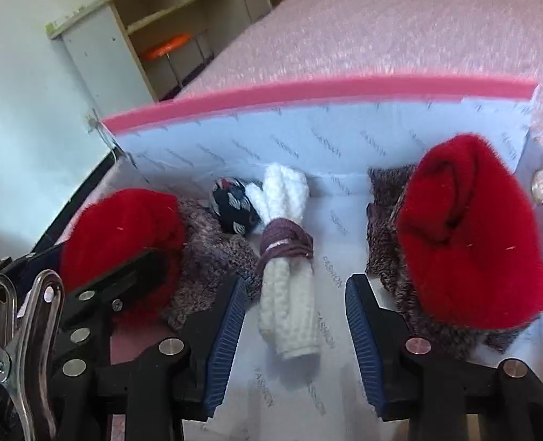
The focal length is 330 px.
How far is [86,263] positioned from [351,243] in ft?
0.486

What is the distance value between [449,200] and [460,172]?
12 mm

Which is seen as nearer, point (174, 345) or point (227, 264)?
point (174, 345)

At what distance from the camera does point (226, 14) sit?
5.730 feet

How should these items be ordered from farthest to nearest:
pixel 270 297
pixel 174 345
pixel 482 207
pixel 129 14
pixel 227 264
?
pixel 129 14 > pixel 227 264 > pixel 270 297 > pixel 482 207 > pixel 174 345

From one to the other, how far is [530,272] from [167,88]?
170.8 centimetres

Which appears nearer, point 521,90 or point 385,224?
point 521,90

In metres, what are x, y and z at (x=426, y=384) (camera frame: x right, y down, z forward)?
(0.034, 0.038, 0.062)

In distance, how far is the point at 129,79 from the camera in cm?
112.2

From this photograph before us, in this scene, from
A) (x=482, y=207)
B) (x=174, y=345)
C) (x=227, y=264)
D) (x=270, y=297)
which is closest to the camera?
(x=174, y=345)

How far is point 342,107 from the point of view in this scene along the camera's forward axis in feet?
0.512

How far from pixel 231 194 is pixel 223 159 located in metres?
0.033

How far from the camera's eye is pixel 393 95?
141 mm

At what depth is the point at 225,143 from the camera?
198 mm

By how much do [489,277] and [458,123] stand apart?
8.1 centimetres

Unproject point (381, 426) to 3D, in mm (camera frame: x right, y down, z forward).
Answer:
(46, 93, 122)

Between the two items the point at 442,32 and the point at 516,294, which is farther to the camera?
the point at 442,32

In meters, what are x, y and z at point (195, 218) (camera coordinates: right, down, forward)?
(-0.044, -0.001, 0.190)

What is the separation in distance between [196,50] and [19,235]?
140.3 cm

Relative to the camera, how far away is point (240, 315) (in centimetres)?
10.9

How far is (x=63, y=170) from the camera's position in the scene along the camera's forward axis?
1.188 m

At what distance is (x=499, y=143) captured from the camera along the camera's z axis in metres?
0.142

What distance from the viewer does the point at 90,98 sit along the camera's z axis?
49.32 inches
